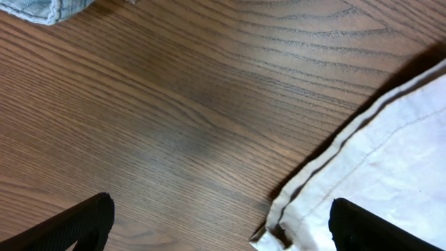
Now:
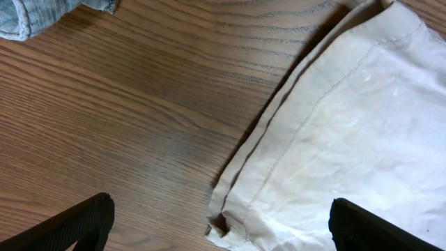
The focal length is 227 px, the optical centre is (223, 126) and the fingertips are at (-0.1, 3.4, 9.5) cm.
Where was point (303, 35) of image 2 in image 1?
[325, 41]
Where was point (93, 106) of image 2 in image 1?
[105, 96]
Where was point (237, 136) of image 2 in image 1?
[248, 135]
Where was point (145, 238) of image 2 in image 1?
[146, 232]
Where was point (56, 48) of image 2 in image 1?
[72, 34]
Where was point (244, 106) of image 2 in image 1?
[259, 106]
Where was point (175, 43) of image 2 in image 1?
[196, 38]
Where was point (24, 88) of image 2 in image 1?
[36, 72]
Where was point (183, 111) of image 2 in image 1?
[197, 107]
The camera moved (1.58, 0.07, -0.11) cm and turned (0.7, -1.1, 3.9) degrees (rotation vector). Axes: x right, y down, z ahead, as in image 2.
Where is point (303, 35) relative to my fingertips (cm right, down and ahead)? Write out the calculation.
Same point in image 1: (325, 41)
Lens distortion: small
Without the rotation = (325, 41) rotated by (-0.7, 1.1, -3.9) degrees = (324, 37)
Parallax in x = 324 - 303 = 21 px
Pixels from centre = 324 - 223 = 101 px
Depth = (focal length · move right - pixels from centre · move ahead) / parallax = (227 · 1.58 - 101 · (-0.11)) / 21 = (358.66 - (-11.11)) / 21 = 369.77 / 21 = 17.6 cm
Right of the camera = (x - centre x) · depth / focal length = (303 - 223) · 17.6 / 227 = 6.2 cm
Down from the camera = (y - centre y) · depth / focal length = (35 - 126) · 17.6 / 227 = -7.1 cm
From the fingertips = (right, down, depth) - fingertips = (6.2, -7.1, 17.6) - (-0.1, 3.4, 9.5) = (6.3, -10.5, 8.1) cm
If I closed now, would that point be between the fingertips? no
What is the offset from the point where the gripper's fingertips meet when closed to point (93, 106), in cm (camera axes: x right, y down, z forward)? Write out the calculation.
Same point in image 1: (105, 96)
Lens distortion: small
Without the rotation = (105, 96) rotated by (-0.7, 1.1, -3.9) degrees = (109, 107)
Parallax in x = 109 - 93 = 16 px
Pixels from centre = 109 - 223 = -114 px
Depth = (focal length · move right - pixels from centre · move ahead) / parallax = (227 · 1.58 - (-114) · (-0.11)) / 16 = (358.66 - 12.54) / 16 = 346.12 / 16 = 21.6 cm
Right of the camera ≈ -12.6 cm
Down from the camera ≈ -1.9 cm
From the fingertips = (right, down, depth) - fingertips = (-12.6, -1.9, 21.6) - (-0.1, 3.4, 9.5) = (-12.5, -5.3, 12.1) cm
If I closed now, would that point be between the fingertips? no
